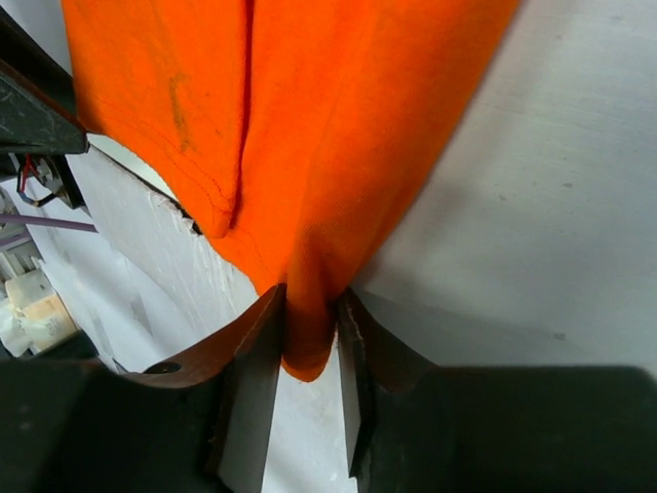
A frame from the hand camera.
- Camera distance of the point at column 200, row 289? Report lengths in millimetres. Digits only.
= 242
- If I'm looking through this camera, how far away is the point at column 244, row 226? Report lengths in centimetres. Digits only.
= 15.5
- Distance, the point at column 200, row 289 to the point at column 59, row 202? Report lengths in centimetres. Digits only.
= 28.9
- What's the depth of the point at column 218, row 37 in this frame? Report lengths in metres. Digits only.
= 0.120
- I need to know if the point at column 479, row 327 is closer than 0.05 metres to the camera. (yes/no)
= no
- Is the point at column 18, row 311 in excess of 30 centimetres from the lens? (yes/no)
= yes
